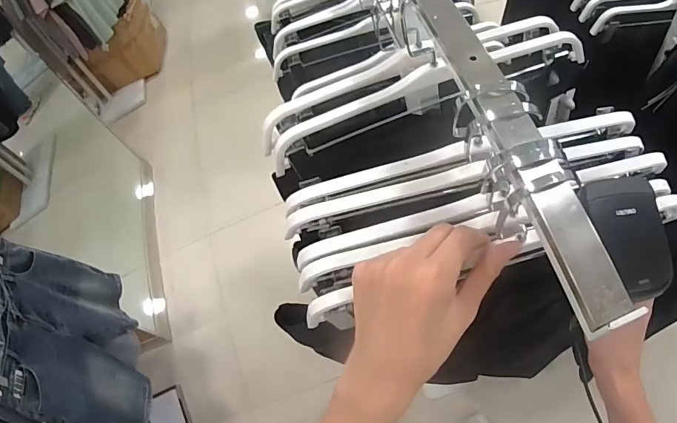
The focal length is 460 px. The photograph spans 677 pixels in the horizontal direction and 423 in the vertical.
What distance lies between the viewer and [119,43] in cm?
222.9

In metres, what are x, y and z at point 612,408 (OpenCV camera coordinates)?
(0.229, 0.169, 0.312)

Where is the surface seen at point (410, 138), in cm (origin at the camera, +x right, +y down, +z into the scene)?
(8.8, -9.1, 56.3)

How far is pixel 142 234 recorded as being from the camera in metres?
2.048

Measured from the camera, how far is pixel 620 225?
282 millimetres

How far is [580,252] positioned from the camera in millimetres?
213

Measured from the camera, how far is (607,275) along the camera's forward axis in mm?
205

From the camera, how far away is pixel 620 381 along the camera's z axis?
0.300 m

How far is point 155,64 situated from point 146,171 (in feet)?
2.637

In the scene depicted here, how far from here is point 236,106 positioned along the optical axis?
237.5 cm

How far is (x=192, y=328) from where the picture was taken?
77.61 inches

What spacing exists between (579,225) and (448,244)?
0.094 m

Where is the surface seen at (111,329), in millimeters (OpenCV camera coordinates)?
(-735, 346, 1285)

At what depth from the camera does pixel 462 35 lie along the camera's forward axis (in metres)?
0.301
